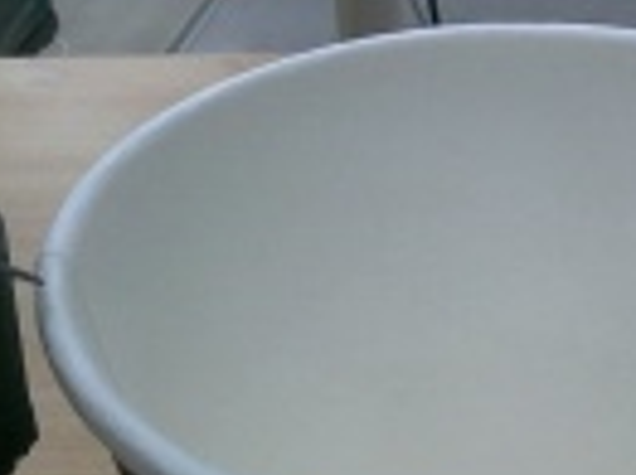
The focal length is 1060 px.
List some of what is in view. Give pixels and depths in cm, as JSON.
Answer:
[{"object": "paper cup", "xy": [521, 336], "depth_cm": 14.3}]

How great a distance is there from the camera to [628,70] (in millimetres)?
129

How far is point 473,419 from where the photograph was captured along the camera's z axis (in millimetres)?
145

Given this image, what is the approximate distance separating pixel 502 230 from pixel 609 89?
0.92 inches

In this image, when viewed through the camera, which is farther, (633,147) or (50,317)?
(633,147)

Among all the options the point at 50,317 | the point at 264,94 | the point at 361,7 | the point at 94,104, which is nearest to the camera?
the point at 50,317

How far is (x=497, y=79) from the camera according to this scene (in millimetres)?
134

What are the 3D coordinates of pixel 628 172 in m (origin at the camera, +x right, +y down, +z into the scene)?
(0.040, -0.008, 0.132)

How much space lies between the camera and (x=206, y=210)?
4.80 inches

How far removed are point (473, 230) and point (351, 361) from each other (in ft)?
0.077

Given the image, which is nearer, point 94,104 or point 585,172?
point 585,172

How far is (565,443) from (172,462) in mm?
83

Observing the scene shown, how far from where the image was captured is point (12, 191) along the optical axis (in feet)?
1.117

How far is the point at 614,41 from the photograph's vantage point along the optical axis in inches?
5.10

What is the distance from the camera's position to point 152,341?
11.2cm

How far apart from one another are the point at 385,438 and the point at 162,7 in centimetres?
230.4

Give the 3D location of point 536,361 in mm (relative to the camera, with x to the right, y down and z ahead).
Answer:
(30, 17, 143)

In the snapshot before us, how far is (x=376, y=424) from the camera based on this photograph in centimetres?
14.1
